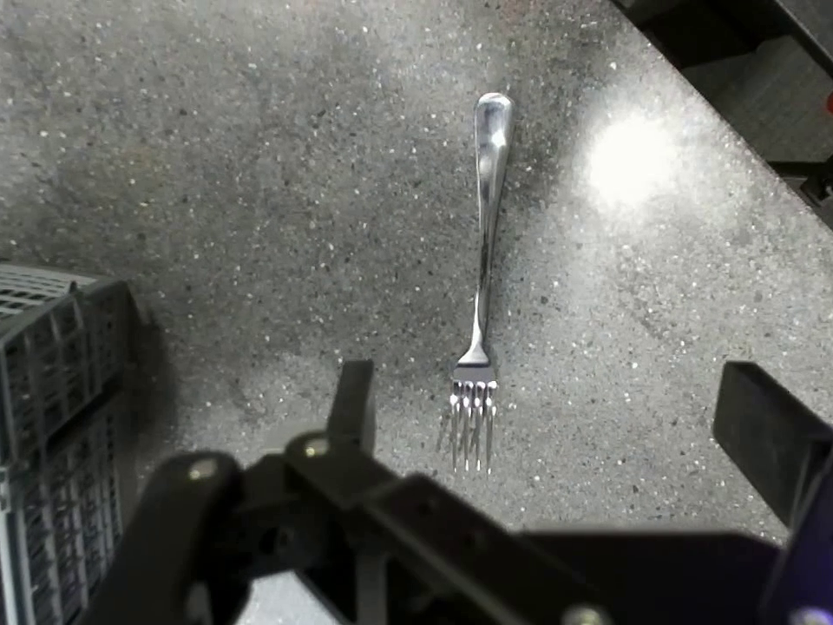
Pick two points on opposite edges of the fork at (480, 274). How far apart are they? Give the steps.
Actual size ≈ 21.2 cm
Edge pixels: (469, 468), (491, 93)
Apparent size = √((491 − 469)² + (468 − 93)²) = 376 px
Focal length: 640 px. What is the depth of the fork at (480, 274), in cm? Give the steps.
Depth = focal length × actual size ÷ apparent size = 640 × 21.2 ÷ 376 = 36.1 cm
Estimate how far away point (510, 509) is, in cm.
39.0
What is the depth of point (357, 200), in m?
0.335
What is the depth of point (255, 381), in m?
0.360
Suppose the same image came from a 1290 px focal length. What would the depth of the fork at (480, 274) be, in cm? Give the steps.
Depth = focal length × actual size ÷ apparent size = 1290 × 21.2 ÷ 376 = 72.7 cm
